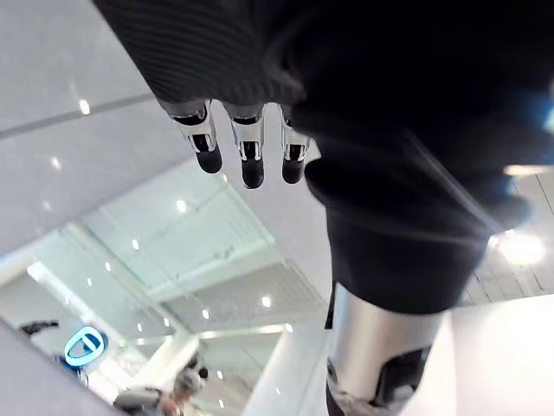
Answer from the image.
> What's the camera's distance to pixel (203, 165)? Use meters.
0.171 m
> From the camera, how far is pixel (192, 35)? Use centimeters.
6.1 cm
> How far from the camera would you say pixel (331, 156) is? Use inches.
2.7 in
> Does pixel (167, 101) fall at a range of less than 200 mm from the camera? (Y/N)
Y
